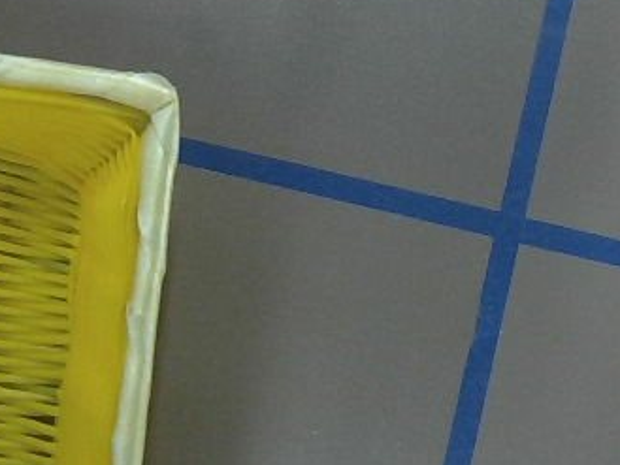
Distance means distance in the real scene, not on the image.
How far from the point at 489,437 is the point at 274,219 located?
11.5 cm

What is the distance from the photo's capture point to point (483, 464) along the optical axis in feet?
1.091

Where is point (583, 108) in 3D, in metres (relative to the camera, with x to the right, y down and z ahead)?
(0.106, -0.048, 0.333)

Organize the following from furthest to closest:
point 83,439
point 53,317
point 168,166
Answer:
point 53,317, point 83,439, point 168,166

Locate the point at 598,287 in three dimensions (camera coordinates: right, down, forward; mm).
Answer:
(111, 21, 334)

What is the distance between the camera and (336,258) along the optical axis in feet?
1.085

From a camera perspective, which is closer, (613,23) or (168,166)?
(168,166)

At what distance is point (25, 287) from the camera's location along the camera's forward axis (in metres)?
0.314

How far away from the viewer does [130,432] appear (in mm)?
255

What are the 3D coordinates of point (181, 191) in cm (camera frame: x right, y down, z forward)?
(-4.8, -1.6, 32.9)

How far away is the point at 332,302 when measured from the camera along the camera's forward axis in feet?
1.085

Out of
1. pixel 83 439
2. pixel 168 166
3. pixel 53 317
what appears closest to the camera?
pixel 168 166

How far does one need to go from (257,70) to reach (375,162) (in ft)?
0.189

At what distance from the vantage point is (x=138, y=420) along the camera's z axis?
0.256 metres

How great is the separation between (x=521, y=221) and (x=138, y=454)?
0.541ft

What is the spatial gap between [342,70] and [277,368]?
11.5cm

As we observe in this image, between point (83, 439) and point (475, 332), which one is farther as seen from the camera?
point (475, 332)

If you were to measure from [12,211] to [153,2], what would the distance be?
3.69 inches

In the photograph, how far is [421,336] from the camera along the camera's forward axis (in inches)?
13.06

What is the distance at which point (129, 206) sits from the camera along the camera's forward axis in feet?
0.856

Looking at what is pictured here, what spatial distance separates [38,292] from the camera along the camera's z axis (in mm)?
314

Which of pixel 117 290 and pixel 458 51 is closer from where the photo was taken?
pixel 117 290

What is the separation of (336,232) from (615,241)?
10.8cm
